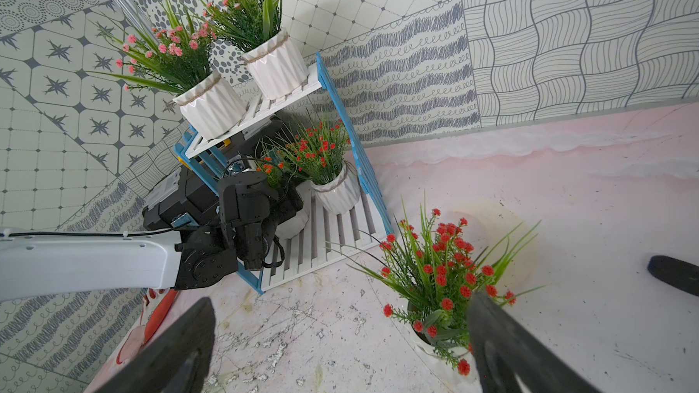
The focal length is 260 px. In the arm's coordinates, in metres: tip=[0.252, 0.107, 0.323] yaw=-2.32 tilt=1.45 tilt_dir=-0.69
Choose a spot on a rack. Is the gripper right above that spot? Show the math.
Rack: at (332, 237)
Going straight down, the gripper lands: below the image
Gap right in the image ~ -0.146 m
Gap up in the image ~ 0.299 m
Image right, in the arm's axes = (cos(yaw), sin(yaw)) = (cos(-2.32), sin(-2.32)) = (-0.681, -0.732)
Image up, in the arm's axes = (-sin(yaw), cos(yaw)) = (0.732, -0.681)
Move = gap right * image right + gap up * image up = -0.146 * (-0.681, -0.732) + 0.299 * (0.732, -0.681) = (0.318, -0.097) m
New position = tip + move = (0.252, 0.107) + (0.318, -0.097) = (0.570, 0.010) m
Length of the move = sqrt(0.318**2 + (-0.097)**2) = 0.332 m
Lined up (within 0.02 m)? 0.332 >= 0.02, so no
